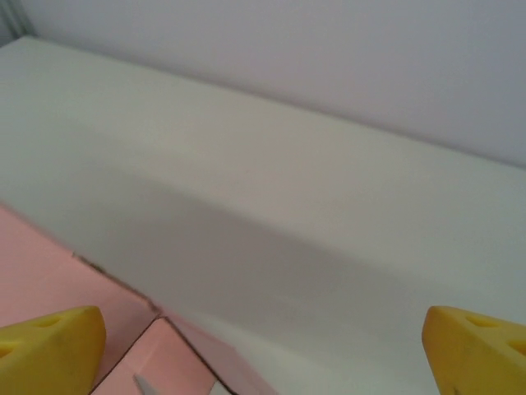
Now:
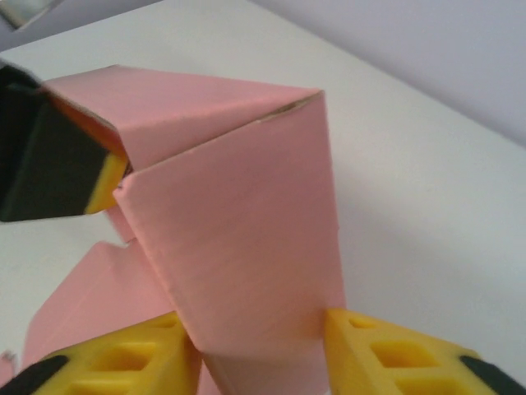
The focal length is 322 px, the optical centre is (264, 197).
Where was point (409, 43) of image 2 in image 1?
[216, 53]
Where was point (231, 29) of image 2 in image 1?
[54, 79]
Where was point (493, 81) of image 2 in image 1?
[286, 69]
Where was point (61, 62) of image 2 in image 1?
out of view
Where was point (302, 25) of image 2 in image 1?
[128, 59]
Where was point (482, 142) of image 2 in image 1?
[291, 120]
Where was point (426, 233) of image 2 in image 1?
[252, 207]
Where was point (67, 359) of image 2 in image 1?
on the gripper
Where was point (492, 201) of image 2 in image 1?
[302, 165]
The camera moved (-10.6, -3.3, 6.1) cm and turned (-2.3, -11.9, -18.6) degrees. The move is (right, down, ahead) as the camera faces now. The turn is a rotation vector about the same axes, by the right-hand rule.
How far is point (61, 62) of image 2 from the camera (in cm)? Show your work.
In image 1: out of view, so can't triangulate
Depth: about 47.6 cm
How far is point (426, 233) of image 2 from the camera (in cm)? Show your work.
In image 1: (252, 207)
Lens distortion: small
With the camera's turn undone = (252, 207) rotated by (2.3, 11.9, 18.6) degrees = (318, 201)
Disparity in x = 318 - 426 = -108 px
Pixels from centre = 318 - 264 = 54 px
Depth = (focal length * move right - pixels from centre * move ahead) / disparity = (322 * (-10.6) - 54 * 6.1) / (-108) = (-3413.2 - 329.4) / (-108) = -3742.6 / (-108) = 34.7 cm
